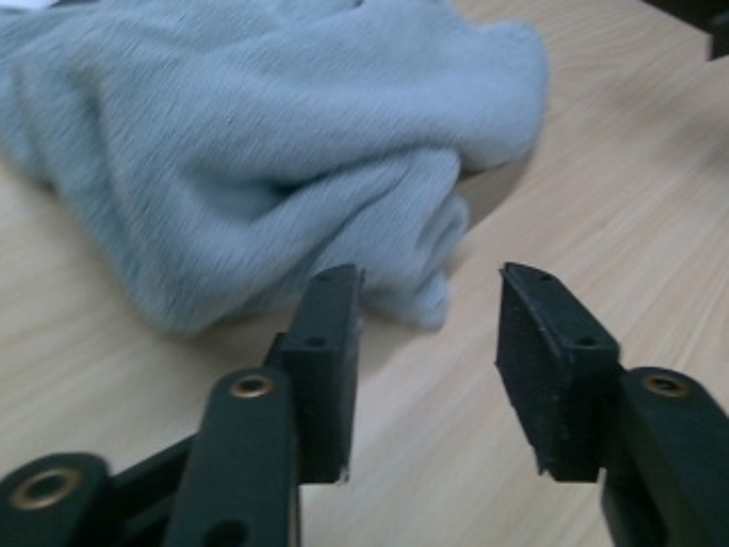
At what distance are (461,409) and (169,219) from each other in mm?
113

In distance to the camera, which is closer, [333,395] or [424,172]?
[333,395]

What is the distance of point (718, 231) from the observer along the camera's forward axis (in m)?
0.268

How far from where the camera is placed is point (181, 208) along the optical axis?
140 millimetres

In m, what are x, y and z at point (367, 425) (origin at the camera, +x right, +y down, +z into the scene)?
(0.001, 0.050, 0.163)

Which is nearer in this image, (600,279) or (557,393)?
(557,393)

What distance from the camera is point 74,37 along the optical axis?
0.163m

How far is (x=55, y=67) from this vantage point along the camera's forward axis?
0.170 m

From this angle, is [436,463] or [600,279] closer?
[436,463]

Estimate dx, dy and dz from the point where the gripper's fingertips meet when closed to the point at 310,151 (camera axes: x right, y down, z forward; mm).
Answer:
(-31, -44, 42)

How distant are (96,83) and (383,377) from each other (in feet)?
0.438

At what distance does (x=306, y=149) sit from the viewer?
0.503ft

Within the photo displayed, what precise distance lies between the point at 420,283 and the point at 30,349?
5.13 inches

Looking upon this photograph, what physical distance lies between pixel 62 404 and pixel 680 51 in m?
0.537

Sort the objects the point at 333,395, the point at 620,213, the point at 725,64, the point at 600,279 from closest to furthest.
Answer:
the point at 333,395, the point at 600,279, the point at 620,213, the point at 725,64

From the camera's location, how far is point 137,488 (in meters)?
0.064

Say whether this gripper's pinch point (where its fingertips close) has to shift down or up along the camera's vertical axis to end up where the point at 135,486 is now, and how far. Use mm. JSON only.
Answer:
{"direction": "down", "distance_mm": 21}

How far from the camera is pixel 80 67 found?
0.524 feet

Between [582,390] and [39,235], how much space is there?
0.640ft

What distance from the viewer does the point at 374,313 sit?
0.192 meters

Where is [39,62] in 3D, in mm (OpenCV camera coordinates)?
(-112, -73, 172)

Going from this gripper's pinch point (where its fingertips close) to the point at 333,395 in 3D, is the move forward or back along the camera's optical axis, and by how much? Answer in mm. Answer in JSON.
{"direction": "back", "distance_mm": 38}

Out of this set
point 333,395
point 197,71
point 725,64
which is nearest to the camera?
point 333,395

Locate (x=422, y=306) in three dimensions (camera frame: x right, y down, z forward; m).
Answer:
(0.022, 0.012, 0.185)

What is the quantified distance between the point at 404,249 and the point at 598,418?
95 millimetres

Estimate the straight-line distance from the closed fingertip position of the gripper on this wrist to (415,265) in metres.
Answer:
0.056

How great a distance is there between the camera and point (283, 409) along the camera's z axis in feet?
0.215
